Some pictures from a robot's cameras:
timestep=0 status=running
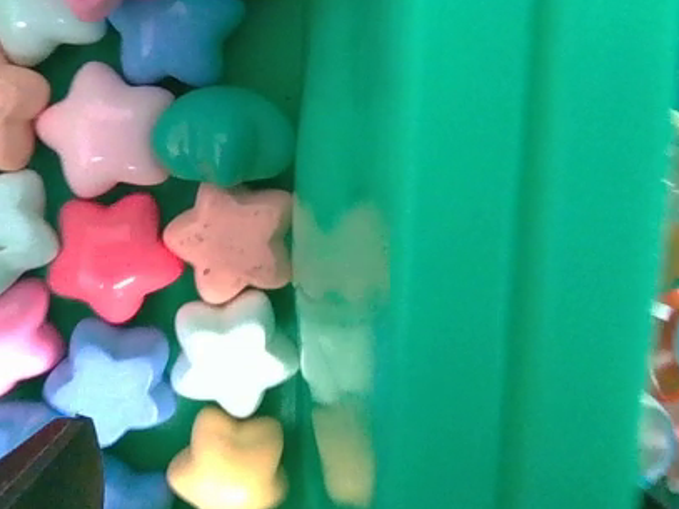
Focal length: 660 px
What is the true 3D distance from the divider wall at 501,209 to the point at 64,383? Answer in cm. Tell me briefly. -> Just about 9.9 cm.
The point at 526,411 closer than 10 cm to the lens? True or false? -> True
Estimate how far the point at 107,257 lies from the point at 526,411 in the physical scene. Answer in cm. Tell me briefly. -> 8.9 cm or so.
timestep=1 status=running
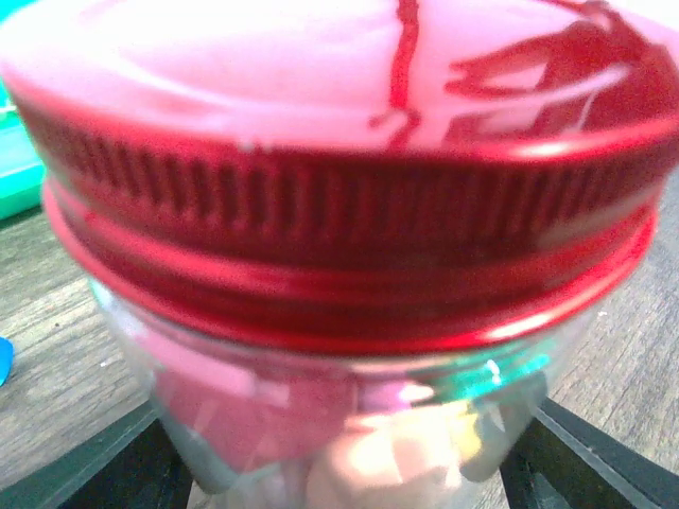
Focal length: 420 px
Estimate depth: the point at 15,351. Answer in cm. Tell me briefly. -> Approximately 15.6 cm.
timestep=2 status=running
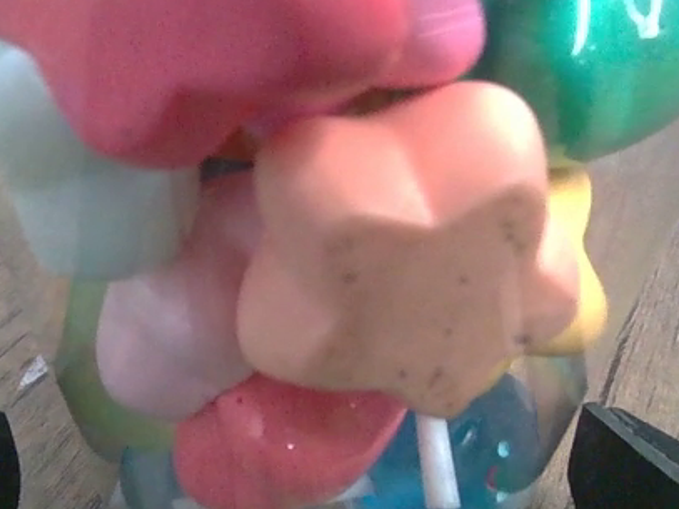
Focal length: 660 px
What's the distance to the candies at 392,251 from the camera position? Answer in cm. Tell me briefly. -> Its depth is about 5.2 cm.
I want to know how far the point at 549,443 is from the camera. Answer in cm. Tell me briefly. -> About 11.4 cm from the camera.
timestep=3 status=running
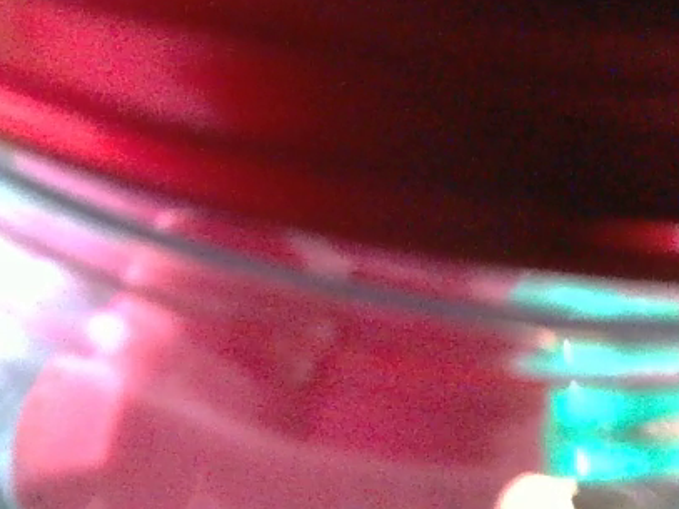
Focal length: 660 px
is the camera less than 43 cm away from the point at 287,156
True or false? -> True
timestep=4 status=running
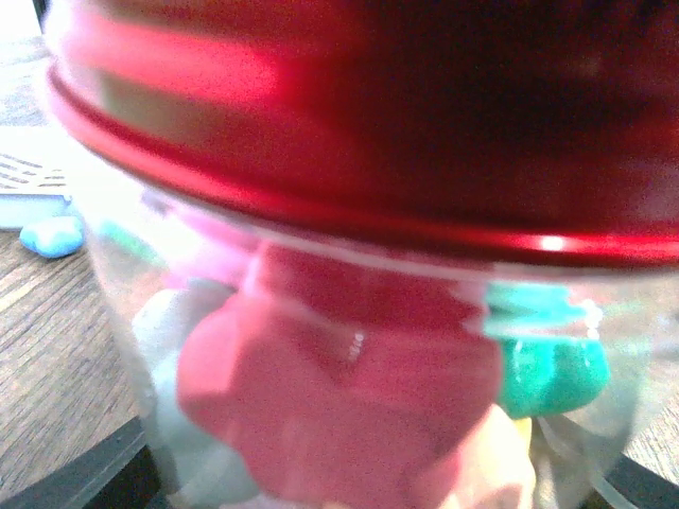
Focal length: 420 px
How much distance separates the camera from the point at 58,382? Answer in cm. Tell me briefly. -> Roughly 12.6 cm from the viewpoint.
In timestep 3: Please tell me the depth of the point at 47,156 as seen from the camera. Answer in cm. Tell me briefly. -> I'd estimate 18.2 cm.
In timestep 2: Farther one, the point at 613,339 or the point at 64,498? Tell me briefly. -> The point at 613,339, it's more distant.
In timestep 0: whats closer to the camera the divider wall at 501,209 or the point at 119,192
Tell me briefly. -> The divider wall at 501,209.
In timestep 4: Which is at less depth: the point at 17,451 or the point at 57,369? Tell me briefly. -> It looks like the point at 17,451 is nearer.
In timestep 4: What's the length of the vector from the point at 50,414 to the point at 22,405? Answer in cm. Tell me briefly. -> About 0.9 cm apart.
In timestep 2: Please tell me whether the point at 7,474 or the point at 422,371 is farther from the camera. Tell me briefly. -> Farther: the point at 7,474
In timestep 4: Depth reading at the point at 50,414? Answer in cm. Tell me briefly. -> 11.8 cm, roughly.
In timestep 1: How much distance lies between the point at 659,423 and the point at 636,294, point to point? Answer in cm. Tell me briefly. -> Close to 6.6 cm.
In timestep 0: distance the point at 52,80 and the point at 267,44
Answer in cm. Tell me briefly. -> Roughly 4.2 cm in a straight line.
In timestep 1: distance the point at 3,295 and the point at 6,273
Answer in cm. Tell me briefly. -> Approximately 1.5 cm.
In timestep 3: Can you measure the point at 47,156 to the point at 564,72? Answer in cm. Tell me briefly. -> Roughly 15.7 cm.
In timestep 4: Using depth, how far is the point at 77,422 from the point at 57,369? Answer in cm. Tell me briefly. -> I'd say 2.3 cm.
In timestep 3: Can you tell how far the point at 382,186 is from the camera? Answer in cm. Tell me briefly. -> Its depth is about 19.0 cm.
